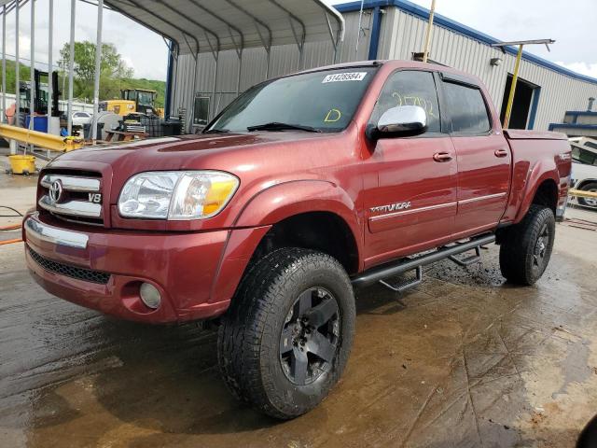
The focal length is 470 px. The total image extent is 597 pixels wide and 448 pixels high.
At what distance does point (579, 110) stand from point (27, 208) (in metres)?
23.5

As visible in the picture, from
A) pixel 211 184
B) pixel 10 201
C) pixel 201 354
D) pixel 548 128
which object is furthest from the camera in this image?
pixel 548 128

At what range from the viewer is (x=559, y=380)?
9.85 ft

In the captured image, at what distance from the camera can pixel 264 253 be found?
2.54 meters

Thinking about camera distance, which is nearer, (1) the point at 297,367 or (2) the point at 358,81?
(1) the point at 297,367

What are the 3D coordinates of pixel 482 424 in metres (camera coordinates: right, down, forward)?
(0.97, 1.05, 2.46)

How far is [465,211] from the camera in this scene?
12.0ft

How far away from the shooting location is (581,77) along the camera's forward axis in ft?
71.1

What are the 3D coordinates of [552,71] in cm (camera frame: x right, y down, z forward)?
(1046, -627, 1928)

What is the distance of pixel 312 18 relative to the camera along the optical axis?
36.9ft

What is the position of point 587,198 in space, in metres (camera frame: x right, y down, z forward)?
(8.16, -0.72, 13.24)

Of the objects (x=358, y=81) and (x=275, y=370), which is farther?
(x=358, y=81)

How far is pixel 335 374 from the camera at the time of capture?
2.57 metres

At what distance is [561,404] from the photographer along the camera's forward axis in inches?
107

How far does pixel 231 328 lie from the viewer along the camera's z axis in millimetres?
2193

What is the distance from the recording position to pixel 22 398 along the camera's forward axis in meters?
2.45

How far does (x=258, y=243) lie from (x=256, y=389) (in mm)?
681

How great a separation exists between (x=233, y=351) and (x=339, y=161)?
3.76 ft

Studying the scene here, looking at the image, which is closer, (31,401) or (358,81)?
(31,401)

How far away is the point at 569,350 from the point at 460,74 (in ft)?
7.73

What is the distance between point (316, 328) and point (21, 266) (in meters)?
3.43

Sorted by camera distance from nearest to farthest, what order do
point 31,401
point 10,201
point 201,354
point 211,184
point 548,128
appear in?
point 211,184
point 31,401
point 201,354
point 10,201
point 548,128

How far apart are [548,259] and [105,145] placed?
4.66 m
